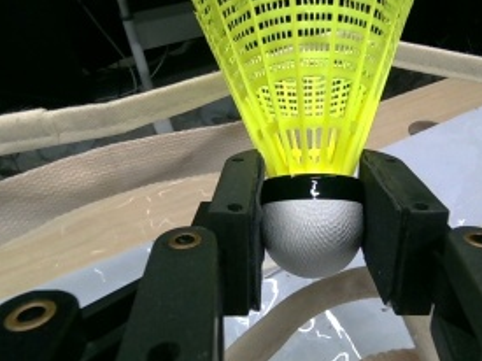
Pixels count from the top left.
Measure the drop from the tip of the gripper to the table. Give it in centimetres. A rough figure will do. 19
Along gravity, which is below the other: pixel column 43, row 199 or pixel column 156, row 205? pixel column 156, row 205
